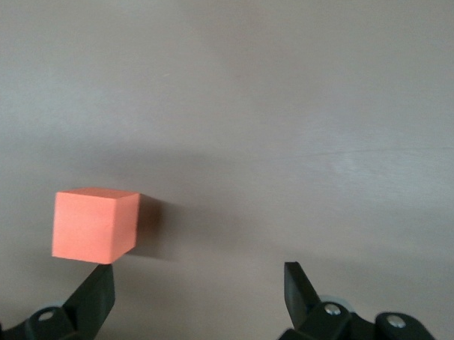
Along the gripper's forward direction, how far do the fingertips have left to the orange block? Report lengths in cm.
10.1
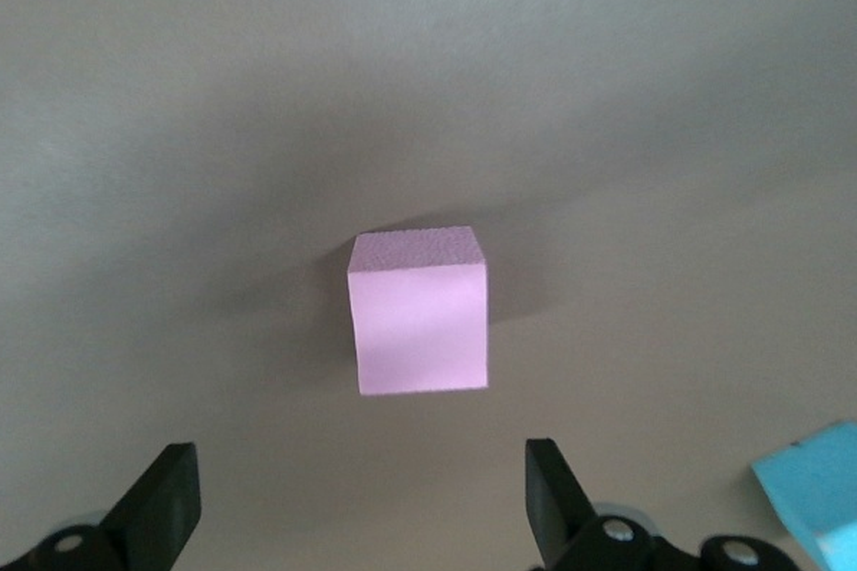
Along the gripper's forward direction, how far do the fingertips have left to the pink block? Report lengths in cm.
7.6
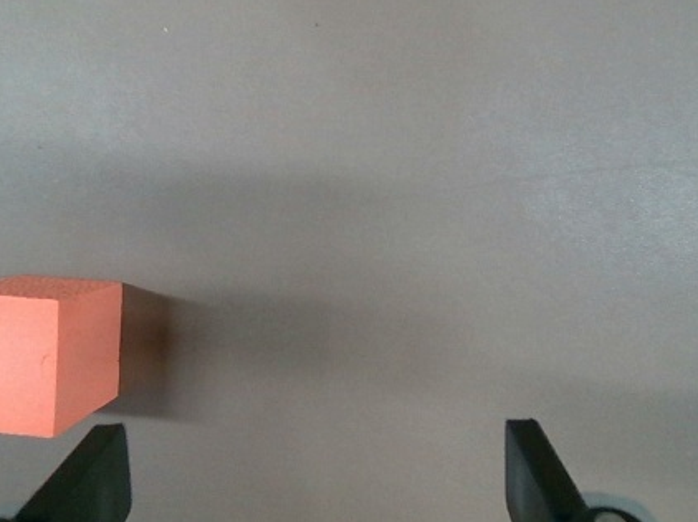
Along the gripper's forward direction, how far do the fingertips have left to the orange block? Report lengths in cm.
11.5
